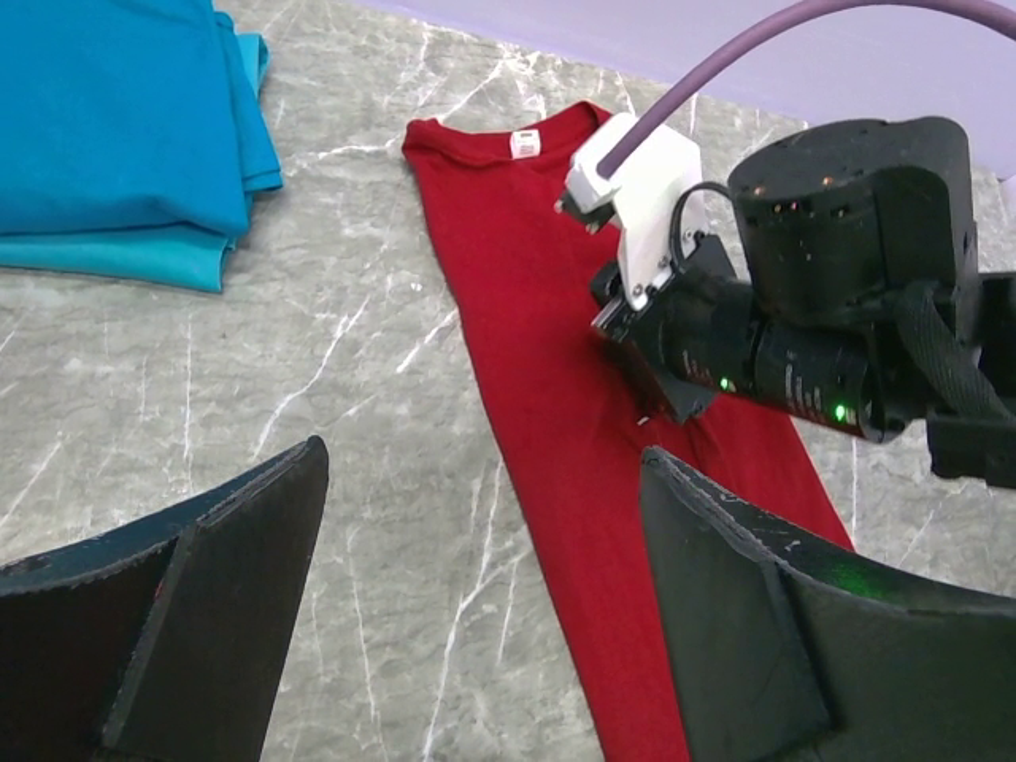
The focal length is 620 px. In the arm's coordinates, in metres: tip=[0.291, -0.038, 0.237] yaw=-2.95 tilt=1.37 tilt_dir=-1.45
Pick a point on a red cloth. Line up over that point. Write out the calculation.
Red cloth: at (519, 262)
Where the gripper would land: (354, 592)
Gap right in the image ≈ 0.088 m
Gap up in the image ≈ 0.235 m
Image right, in the arm's axes = (cos(yaw), sin(yaw)) = (cos(-2.95), sin(-2.95)) = (-0.982, -0.190)
Image up, in the arm's axes = (-sin(yaw), cos(yaw)) = (0.190, -0.982)
Move = gap right · image right + gap up · image up = 0.088 · (-0.982, -0.190) + 0.235 · (0.190, -0.982) = (-0.042, -0.247) m
Goal = tip + move = (0.291, -0.038) + (-0.042, -0.247) = (0.249, -0.285) m
Distance to move = √((-0.042)² + (-0.247)²) = 0.251 m
Lined up to begin with (within 0.02 m)? 0.251 ≥ 0.02, so no
